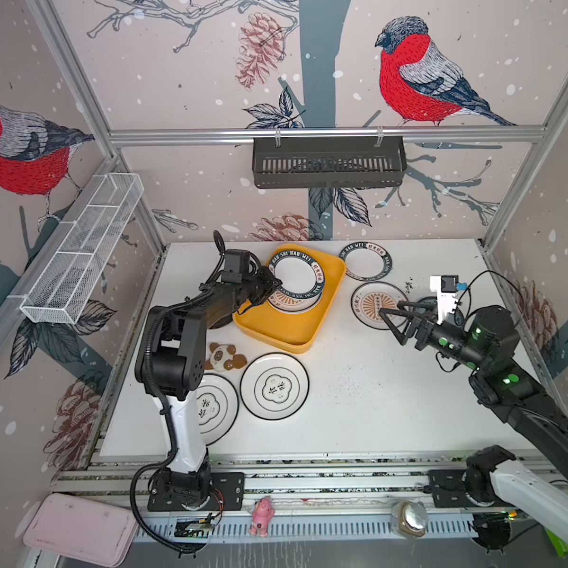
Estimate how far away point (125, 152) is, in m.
0.995
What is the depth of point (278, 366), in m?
0.924
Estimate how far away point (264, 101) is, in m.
0.904
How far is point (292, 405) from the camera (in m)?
0.857
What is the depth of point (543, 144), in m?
0.955
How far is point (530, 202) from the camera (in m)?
1.083
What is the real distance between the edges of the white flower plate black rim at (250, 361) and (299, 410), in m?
0.181
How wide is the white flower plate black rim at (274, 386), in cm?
17.2
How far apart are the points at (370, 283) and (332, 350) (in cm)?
26.4
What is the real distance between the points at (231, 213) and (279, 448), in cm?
74.2
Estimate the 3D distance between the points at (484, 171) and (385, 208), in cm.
31.5
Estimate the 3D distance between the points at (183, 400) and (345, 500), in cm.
43.7
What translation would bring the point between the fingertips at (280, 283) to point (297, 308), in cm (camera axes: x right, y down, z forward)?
5.0, 7.5, 1.5
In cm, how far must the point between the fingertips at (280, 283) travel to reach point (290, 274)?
9.9
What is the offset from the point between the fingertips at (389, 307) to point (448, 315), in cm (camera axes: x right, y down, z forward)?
9.5, 0.8, -6.5
